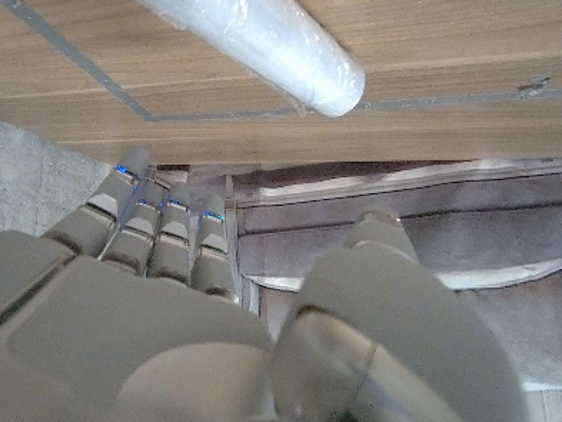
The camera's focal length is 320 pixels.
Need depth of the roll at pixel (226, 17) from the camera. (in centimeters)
Maybe 16.5 cm.

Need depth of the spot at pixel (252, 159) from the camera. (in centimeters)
Maybe 62.2 cm.

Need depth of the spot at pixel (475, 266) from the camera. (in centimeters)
Maybe 60.4 cm.

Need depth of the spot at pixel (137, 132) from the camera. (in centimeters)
Maybe 46.5 cm.

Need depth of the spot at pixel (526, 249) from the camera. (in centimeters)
Maybe 60.8 cm.

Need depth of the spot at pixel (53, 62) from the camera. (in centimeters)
Maybe 26.9 cm.

